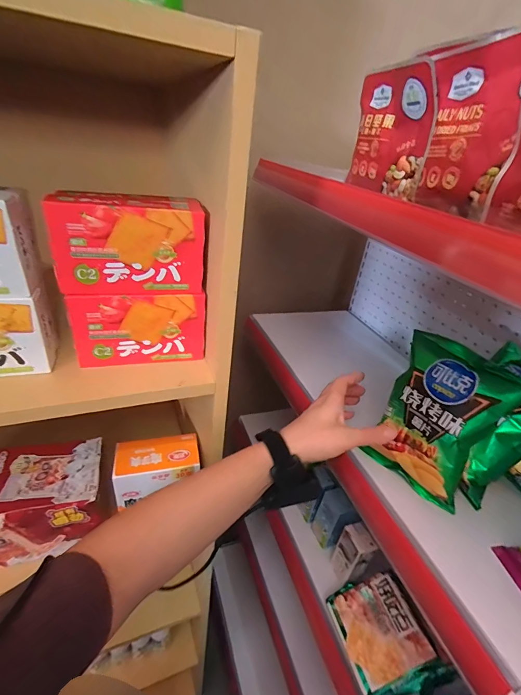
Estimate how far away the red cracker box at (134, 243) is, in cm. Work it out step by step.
Edges: (48, 243), (205, 243)
True size ≈ 16.6 cm
Size in pixels = 205 - 48 = 157 px
Focal length ≈ 340 px
Depth = focal length * true size / size in pixels = 340 * 16.6 / 157 = 35.9 cm
